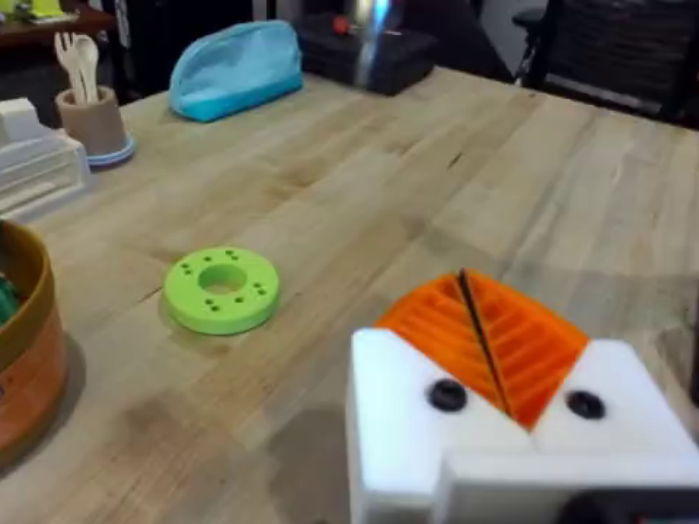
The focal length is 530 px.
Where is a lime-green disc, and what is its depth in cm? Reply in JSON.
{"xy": [222, 281], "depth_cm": 43.1}
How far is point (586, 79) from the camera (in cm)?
165.9
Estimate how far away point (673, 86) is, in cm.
150.3
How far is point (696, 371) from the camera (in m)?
0.391
